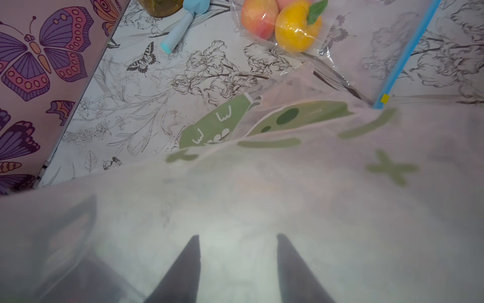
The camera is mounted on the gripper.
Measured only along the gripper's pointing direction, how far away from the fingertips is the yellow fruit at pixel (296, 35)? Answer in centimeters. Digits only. 25.9
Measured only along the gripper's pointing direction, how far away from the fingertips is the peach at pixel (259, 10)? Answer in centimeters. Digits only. 29.0
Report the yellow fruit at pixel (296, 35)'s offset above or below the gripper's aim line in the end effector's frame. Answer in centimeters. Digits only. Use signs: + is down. -11.8
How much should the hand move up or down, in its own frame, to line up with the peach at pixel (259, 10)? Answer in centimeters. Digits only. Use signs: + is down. -15.3
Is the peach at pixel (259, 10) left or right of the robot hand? right
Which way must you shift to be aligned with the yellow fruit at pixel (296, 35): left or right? right
